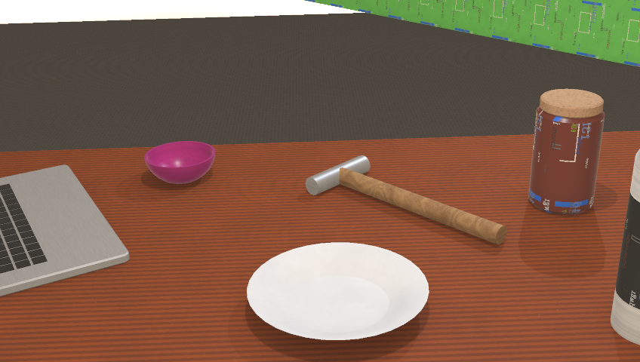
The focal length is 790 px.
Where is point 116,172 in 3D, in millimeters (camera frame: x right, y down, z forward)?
(-315, -13, 1219)

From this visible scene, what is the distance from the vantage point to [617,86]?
3921 mm

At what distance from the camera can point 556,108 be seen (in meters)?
0.997

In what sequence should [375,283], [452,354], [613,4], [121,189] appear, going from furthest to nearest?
[613,4] → [121,189] → [375,283] → [452,354]

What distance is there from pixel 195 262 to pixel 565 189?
48.5cm

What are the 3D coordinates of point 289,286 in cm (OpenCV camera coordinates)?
(-3.5, 11.9, 89.3)

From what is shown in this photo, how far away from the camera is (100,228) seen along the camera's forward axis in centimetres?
102.3

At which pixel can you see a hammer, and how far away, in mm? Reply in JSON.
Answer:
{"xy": [403, 199], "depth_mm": 1062}

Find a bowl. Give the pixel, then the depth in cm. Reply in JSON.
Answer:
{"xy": [180, 158], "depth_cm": 122.3}

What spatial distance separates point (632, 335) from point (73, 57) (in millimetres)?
4359

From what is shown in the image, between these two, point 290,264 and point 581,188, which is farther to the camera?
point 581,188

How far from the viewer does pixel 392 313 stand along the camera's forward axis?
838 millimetres

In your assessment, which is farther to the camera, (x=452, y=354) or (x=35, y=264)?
(x=35, y=264)

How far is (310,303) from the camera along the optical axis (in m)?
0.864

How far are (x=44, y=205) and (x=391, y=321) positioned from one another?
54.3cm

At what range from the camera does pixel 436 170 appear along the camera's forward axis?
1.194 metres

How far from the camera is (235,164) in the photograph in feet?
4.049

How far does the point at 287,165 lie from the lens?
1.226 metres

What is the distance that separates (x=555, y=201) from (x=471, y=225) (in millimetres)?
133
